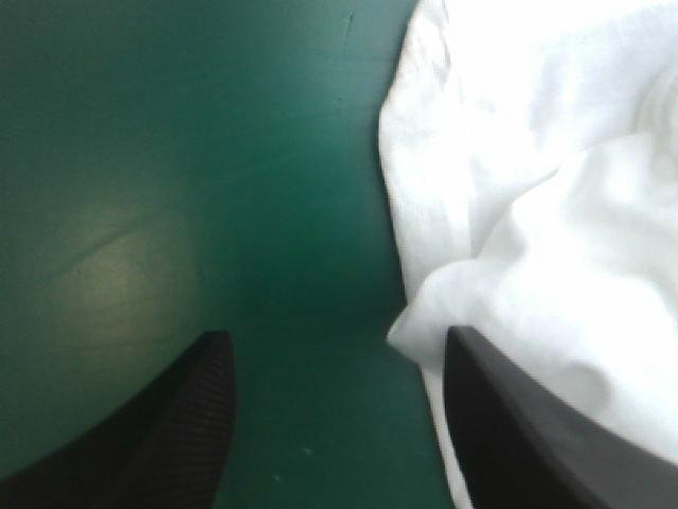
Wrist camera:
1. What's the distance to the point at [510, 180] from the camera position? (Unit: inches) Roughly is fine. Reply in plain English.
Somewhere near 6 inches.
2. what depth is the point at [371, 107] at
(Unit: inches) Roughly is fine. Reply in plain English.
The depth is 6 inches.
3. Okay, the point at [587, 426] versus the point at [404, 111]: which one's closer to the camera? Reply in plain English.
Closer: the point at [587, 426]
4. Report the depth value at the point at [253, 292]. (Unit: inches) Roughly is fine. Reply in plain English.
6 inches.
5. So how far away from us is the point at [121, 82] in this picture? (Unit: inches) Roughly is fine. Reply in plain English.
6 inches.
6. Quick one: depth of the point at [438, 65]? (Unit: inches) Roughly is fine. Reply in plain English.
Approximately 6 inches.
